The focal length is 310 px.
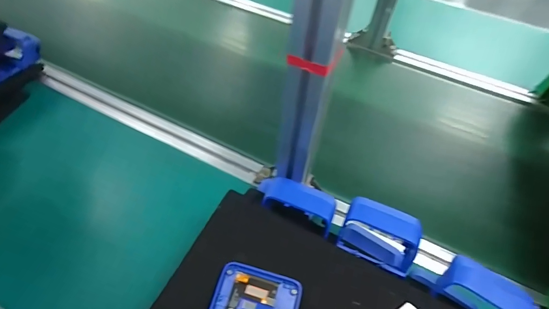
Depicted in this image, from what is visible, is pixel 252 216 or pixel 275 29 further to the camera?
pixel 275 29

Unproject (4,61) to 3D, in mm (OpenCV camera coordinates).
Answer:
(-516, -179, 598)

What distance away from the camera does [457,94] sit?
0.70 meters

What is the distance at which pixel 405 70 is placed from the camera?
0.72 meters

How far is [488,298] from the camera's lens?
29.5 cm

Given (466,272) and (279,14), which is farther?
(279,14)

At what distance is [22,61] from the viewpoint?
592 millimetres

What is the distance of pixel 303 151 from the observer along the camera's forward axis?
37.6 centimetres

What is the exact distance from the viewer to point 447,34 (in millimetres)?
1263

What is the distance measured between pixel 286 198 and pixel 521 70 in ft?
3.78

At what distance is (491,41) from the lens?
114.1 centimetres

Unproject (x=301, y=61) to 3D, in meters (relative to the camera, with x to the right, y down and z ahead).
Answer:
(0.024, -0.081, 0.271)

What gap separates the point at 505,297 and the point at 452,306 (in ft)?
0.17

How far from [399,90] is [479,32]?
706mm

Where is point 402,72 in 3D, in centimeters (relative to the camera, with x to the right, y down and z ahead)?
(29.7, -19.1, 72.6)

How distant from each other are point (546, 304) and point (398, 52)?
1.768 ft

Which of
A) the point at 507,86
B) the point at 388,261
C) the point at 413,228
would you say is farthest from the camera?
the point at 507,86

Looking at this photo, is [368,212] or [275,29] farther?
[275,29]

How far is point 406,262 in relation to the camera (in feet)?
1.14

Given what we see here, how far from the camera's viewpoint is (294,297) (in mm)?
307

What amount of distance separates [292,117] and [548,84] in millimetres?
626

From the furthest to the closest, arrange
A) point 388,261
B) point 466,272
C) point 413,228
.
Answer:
point 388,261 → point 413,228 → point 466,272

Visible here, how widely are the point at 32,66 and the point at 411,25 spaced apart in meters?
1.32
